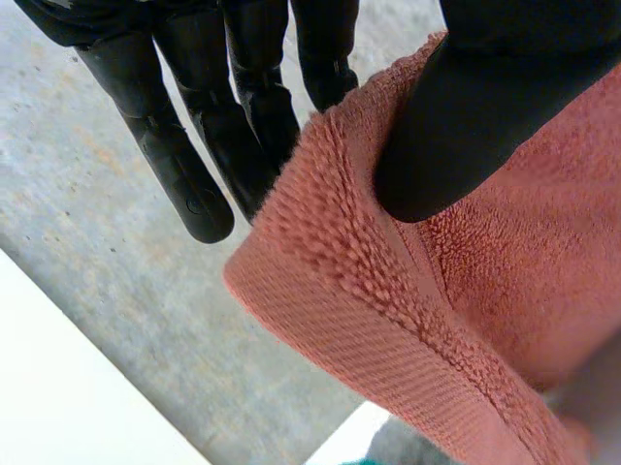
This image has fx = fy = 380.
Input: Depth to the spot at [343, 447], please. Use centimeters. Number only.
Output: 55.8
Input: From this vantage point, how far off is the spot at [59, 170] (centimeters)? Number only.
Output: 61.8
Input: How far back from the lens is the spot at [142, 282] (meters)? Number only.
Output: 0.618
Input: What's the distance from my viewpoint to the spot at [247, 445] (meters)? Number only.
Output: 0.616
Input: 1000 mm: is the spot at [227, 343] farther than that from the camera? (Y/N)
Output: N
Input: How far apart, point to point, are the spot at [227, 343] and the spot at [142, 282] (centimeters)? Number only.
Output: 17.1
